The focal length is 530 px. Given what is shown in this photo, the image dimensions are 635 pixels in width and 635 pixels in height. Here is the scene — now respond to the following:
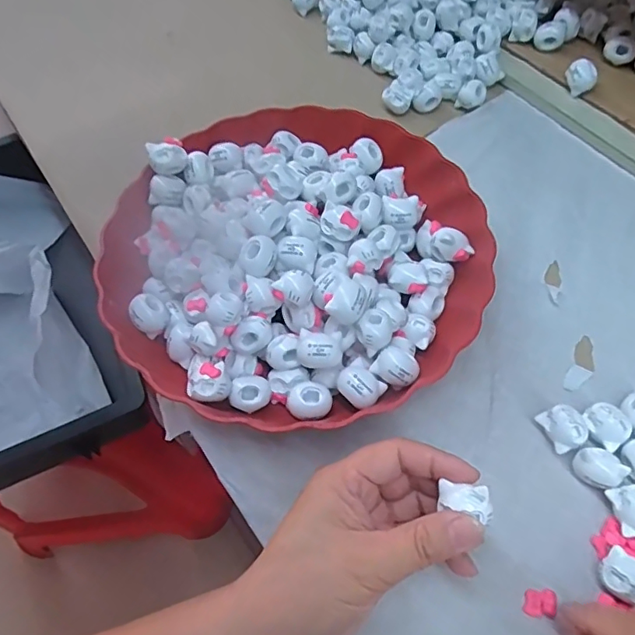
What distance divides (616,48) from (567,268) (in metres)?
0.220

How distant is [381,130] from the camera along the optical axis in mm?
392

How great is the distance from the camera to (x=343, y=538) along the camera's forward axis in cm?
24.0

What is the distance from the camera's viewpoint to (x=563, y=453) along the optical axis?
0.307 metres

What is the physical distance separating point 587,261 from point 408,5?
281mm

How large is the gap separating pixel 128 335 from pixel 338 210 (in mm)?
152

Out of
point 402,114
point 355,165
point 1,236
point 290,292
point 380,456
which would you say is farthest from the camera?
point 1,236

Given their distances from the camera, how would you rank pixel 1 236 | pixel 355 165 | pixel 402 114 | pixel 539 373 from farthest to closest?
1. pixel 1 236
2. pixel 402 114
3. pixel 355 165
4. pixel 539 373

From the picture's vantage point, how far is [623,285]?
1.212ft

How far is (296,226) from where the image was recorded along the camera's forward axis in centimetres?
33.6

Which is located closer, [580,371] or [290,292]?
[290,292]

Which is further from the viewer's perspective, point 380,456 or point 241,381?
point 241,381

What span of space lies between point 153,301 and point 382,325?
0.143 meters

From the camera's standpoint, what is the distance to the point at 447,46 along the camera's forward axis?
48.4cm

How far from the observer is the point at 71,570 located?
1066mm

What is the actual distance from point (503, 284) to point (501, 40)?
25.4 cm

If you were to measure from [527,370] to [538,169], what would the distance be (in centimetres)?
17.4

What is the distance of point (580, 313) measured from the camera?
0.357 metres

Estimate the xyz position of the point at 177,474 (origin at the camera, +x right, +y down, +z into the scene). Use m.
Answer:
(-0.244, 0.274, 0.931)

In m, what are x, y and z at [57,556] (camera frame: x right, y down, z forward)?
(-0.512, 0.472, 1.051)

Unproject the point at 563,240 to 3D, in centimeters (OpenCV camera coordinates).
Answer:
(17.9, -5.6, 38.8)

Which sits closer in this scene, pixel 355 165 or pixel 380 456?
pixel 380 456

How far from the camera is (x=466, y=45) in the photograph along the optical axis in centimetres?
47.6
